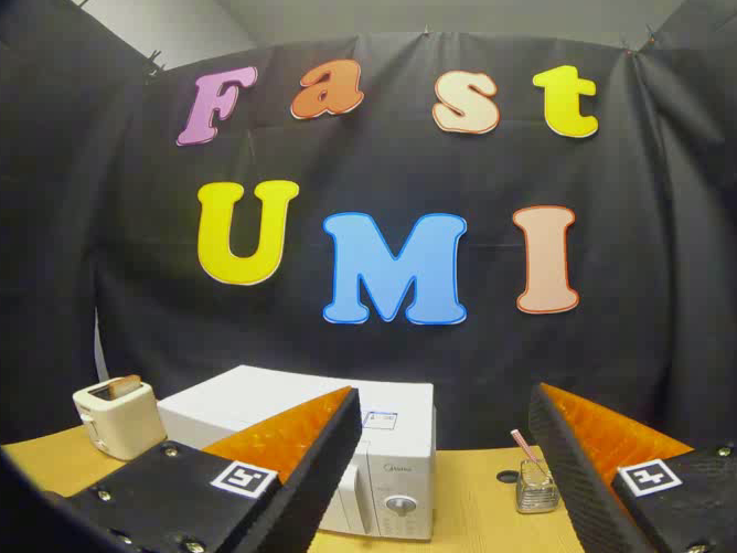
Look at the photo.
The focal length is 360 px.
Estimate how far from the lens the boxy white microwave at (387, 467) is.
A. 77 centimeters
B. 38 centimeters
C. 19 centimeters
Answer: B.
Checking: how far is the point at (725, 193) from my camera right now?
A. 76 centimeters
B. 26 centimeters
C. 128 centimeters
D. 45 centimeters
Answer: D.
Check if the point at (401, 214) is closer to camera than the point at (157, 344).
A. Yes
B. No
Answer: A.
Quick one: depth of the point at (499, 177)?
A. 25 centimeters
B. 37 centimeters
C. 54 centimeters
D. 80 centimeters
Answer: D.
